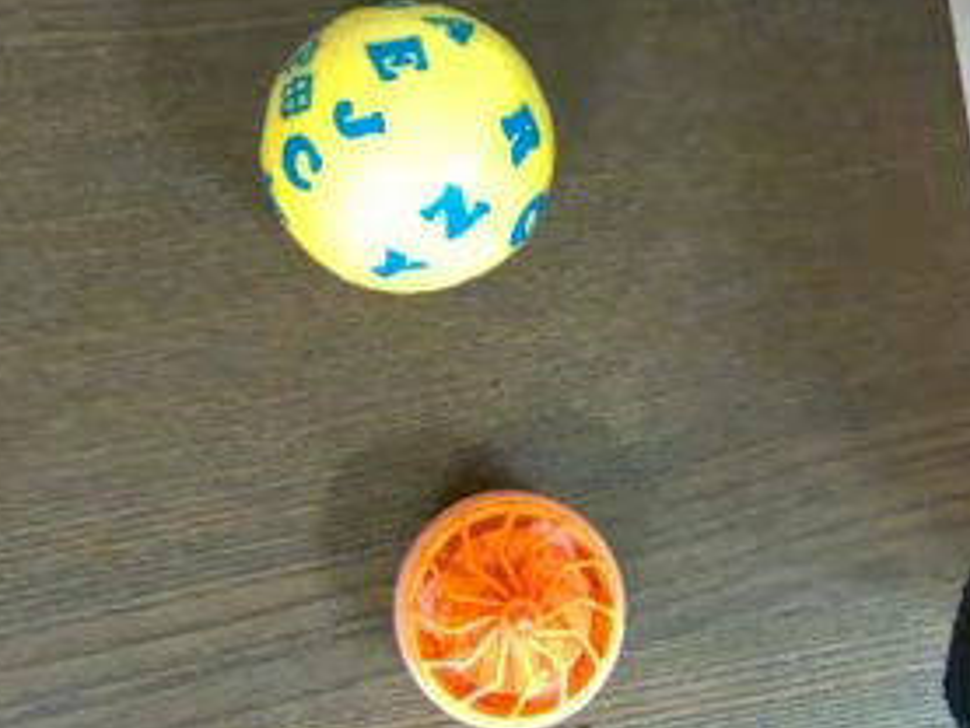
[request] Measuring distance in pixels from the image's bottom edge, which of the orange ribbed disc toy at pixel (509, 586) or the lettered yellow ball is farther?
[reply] The lettered yellow ball
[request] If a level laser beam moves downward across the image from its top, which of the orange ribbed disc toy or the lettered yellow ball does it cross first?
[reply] The lettered yellow ball
